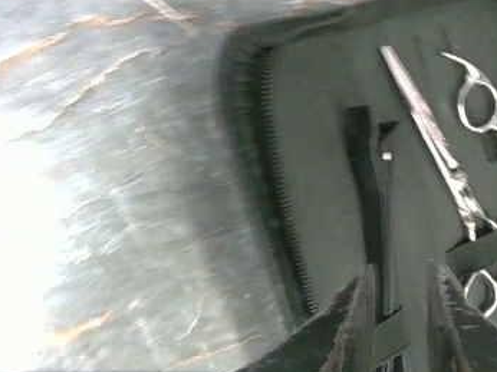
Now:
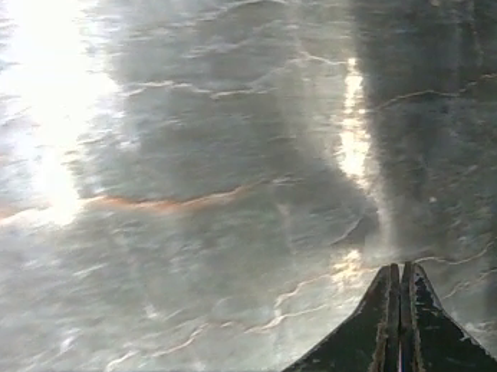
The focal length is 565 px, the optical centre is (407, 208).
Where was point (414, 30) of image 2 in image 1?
[209, 190]
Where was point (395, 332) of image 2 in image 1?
on the gripper
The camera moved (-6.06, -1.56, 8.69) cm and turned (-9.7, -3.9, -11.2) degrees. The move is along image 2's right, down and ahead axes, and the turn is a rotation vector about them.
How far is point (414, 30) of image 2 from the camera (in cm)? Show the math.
Same point in image 1: (209, 190)
Lens distortion: small
Without the rotation = (209, 190) rotated by (9.7, 3.9, 11.2) degrees = (263, 60)
Parallax in x = 263 - 414 = -151 px
Pixels from centre = 263 - 407 = -144 px
Depth = (focal length · move right - pixels from centre · move ahead) / parallax = (565 · (-6.06) - (-144) · 8.69) / (-151) = (-3423.9 - (-1251.36)) / (-151) = -2172.54 / (-151) = 14.4 cm
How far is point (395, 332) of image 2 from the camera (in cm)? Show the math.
Same point in image 1: it moves with the camera, so can't triangulate
Depth by eye ≈ 10.3 cm
